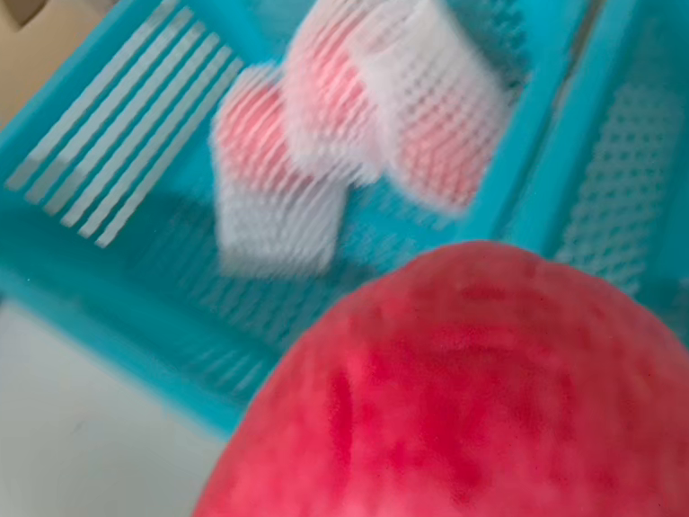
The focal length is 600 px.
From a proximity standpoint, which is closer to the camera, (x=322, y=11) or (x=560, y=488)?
(x=560, y=488)

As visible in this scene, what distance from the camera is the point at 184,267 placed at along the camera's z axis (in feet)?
1.525

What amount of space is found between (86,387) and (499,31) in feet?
1.129

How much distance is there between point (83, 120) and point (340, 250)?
0.699 feet

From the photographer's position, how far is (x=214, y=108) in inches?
20.85

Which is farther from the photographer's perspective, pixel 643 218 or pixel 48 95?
pixel 48 95

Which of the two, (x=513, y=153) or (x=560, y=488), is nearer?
(x=560, y=488)

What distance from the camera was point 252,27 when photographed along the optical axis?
0.512 metres

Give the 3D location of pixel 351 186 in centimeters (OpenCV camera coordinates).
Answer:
(0.8, -4.8, 42.2)

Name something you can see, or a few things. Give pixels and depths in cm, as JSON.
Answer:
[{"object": "bare round red-pink apple", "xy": [468, 458], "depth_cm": 5.9}]

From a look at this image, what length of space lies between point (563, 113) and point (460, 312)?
0.659ft

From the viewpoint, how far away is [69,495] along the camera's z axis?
0.424 meters

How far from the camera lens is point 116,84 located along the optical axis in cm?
48.0

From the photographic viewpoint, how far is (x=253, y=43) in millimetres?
524

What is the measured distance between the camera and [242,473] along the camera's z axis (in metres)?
0.071

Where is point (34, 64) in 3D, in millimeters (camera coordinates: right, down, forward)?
(-332, -206, 727)

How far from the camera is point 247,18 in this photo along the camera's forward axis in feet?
1.657

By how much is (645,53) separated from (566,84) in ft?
0.163
